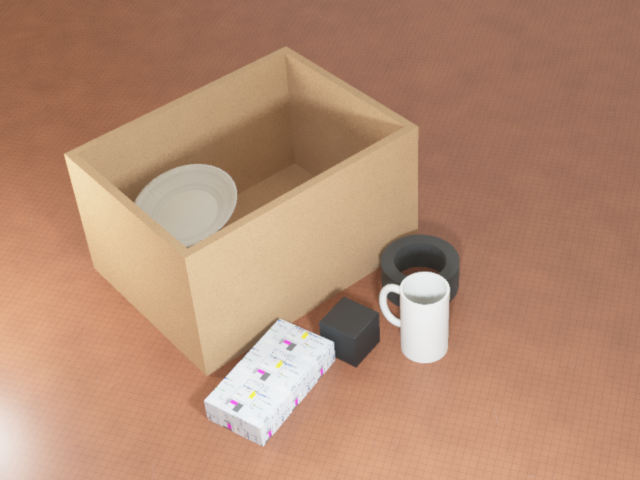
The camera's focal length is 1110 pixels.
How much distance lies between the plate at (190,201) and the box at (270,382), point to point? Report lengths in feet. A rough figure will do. approximately 1 foot
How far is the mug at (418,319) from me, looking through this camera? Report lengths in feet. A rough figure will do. approximately 5 feet
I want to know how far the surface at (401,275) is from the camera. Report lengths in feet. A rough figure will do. approximately 5 feet
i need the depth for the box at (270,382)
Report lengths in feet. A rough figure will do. approximately 5 feet
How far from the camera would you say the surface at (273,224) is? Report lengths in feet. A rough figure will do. approximately 5 feet
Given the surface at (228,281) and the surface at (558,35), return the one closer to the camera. the surface at (228,281)
